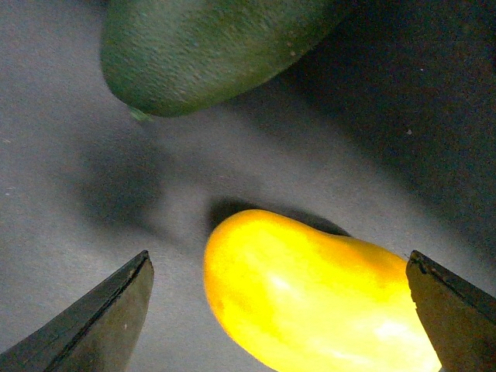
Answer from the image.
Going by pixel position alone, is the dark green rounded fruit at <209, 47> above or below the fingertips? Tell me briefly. The dark green rounded fruit at <209, 47> appears above the fingertips in the photo.
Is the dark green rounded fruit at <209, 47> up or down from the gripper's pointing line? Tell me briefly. Go up.
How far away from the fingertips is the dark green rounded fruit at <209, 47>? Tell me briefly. My estimate: 65mm.
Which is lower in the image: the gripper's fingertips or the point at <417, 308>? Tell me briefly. The point at <417, 308> is lower in the image.
